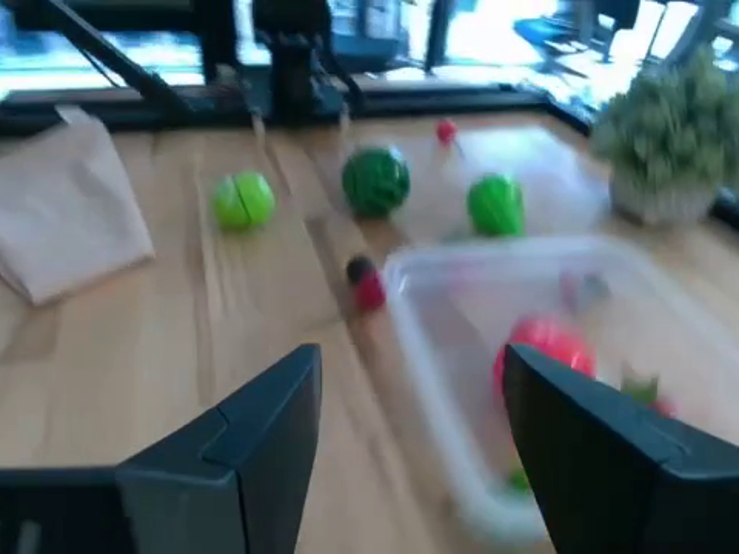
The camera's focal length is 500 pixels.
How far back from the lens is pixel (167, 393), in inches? 11.4 in or so.
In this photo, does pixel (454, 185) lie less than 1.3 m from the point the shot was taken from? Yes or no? yes
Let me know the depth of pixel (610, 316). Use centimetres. 37.0 cm or so.
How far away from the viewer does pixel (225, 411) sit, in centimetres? About 7.2 cm.
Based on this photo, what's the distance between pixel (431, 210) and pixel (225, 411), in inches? My estimate is 16.7 in.
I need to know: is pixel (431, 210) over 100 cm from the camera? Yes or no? no
